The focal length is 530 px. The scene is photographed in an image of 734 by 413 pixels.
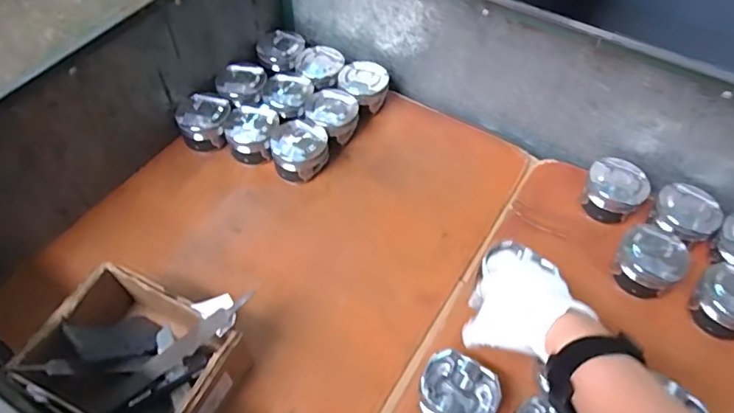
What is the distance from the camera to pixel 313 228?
2.437 ft

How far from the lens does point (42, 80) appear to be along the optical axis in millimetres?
628

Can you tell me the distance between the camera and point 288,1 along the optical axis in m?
0.936

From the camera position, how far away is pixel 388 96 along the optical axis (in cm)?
92.2

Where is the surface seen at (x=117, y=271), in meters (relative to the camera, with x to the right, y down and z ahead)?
(-0.289, 0.075, 0.609)

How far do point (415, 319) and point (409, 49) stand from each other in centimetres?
44.9

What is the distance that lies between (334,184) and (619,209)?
415 millimetres

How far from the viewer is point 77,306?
23.12 inches

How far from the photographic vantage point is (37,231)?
29.00 inches

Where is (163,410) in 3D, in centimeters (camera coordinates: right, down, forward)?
(-22.1, 22.1, 56.9)

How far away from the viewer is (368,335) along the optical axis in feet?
2.158

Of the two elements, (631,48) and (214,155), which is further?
(214,155)

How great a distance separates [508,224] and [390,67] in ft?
1.164

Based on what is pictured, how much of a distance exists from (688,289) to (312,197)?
1.723 feet

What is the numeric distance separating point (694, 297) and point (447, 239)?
0.322 m

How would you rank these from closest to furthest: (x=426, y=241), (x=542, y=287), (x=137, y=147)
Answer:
(x=542, y=287), (x=426, y=241), (x=137, y=147)

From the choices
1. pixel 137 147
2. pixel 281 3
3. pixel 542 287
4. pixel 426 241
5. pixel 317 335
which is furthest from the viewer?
pixel 281 3

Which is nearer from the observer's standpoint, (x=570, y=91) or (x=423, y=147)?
(x=570, y=91)

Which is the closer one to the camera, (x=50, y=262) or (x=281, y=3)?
(x=50, y=262)

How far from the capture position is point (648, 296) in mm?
688

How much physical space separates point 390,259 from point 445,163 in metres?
0.198

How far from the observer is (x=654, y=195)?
2.470ft

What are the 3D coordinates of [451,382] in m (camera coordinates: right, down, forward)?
(0.096, 0.200, 0.597)
